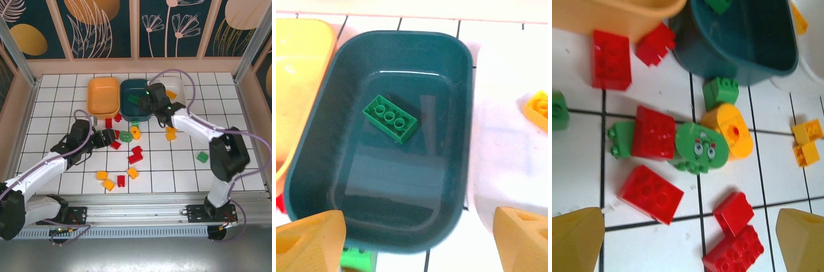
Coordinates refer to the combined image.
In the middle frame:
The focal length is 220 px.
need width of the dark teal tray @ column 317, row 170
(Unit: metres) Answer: around 0.165 metres
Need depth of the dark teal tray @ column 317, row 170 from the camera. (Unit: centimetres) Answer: around 24.4 centimetres
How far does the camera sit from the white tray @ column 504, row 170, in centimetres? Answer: around 25.5 centimetres
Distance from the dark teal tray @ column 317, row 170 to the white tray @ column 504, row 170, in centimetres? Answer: around 20.9 centimetres
